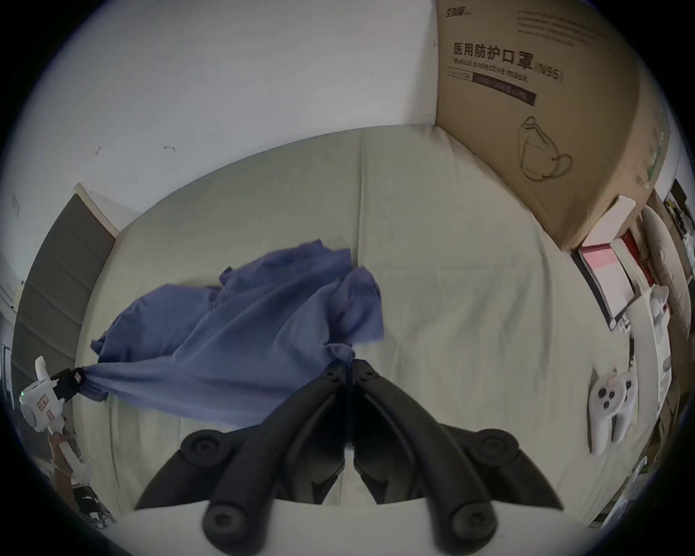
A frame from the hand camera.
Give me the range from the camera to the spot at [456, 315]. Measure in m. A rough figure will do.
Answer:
Roughly 0.21 meters
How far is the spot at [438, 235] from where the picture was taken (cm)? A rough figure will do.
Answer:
Roughly 27 centimeters
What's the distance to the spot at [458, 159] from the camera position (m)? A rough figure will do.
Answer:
Roughly 0.39 meters
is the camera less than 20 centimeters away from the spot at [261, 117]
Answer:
No
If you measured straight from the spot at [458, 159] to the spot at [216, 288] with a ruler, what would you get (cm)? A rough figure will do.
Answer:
Roughly 56 centimeters
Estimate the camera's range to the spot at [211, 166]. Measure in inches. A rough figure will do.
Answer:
Roughly 22 inches
